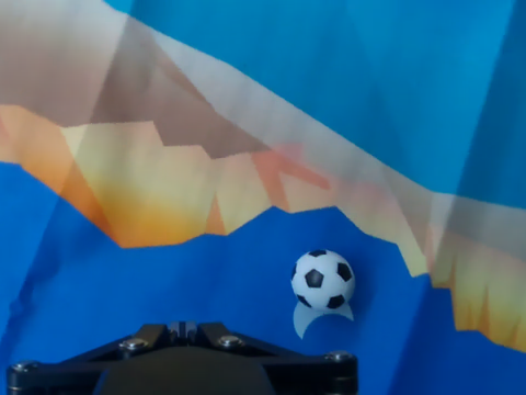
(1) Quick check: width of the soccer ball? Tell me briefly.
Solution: About 1.4 inches, judging by the image.
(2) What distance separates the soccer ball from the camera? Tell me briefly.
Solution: Around 11.0 inches.
